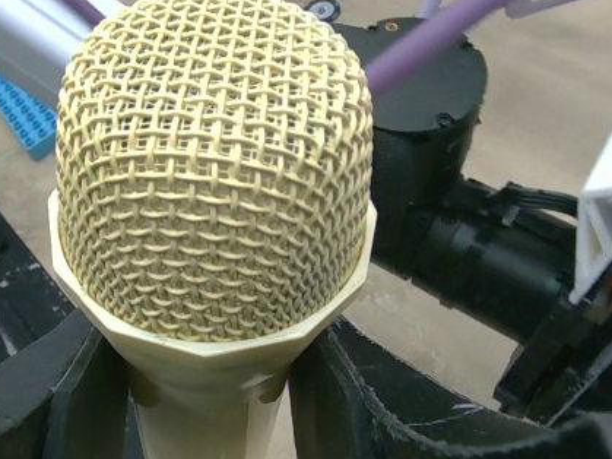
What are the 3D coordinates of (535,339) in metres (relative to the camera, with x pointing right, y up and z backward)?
(0.088, -0.043, -0.264)

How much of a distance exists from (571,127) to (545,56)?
0.280 feet

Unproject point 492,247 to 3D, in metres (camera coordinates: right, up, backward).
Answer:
(0.075, -0.007, -0.274)

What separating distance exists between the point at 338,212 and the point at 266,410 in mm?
53

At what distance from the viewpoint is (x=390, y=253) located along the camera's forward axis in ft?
0.95

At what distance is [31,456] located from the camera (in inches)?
2.53

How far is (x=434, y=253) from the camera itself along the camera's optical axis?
0.28 meters

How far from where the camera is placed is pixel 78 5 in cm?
26.6

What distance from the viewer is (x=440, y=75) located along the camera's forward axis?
22.9 cm

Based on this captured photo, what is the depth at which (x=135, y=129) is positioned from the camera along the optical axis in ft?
0.23

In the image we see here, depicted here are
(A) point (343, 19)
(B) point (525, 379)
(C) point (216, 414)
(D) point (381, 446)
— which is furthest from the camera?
(A) point (343, 19)

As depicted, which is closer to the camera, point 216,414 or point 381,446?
point 381,446

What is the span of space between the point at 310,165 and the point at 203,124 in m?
0.01

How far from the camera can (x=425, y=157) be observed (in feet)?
0.77

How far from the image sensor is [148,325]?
0.266ft

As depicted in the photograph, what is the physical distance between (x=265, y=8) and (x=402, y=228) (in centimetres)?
20.3

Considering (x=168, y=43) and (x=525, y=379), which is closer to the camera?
(x=168, y=43)
